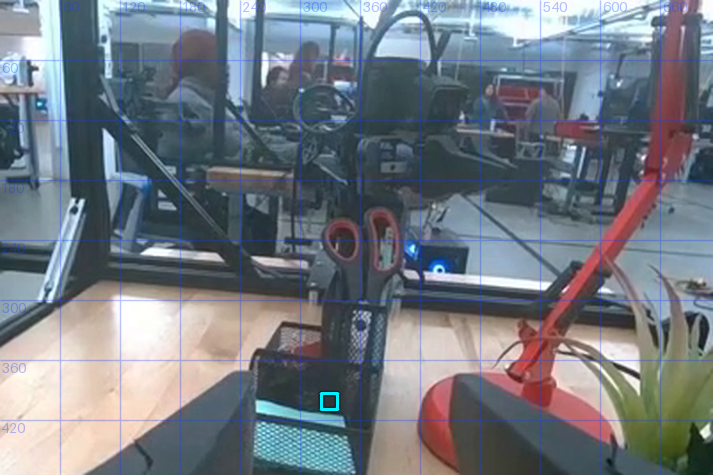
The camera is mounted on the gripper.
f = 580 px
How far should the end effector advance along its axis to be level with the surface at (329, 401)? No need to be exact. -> 33 centimeters
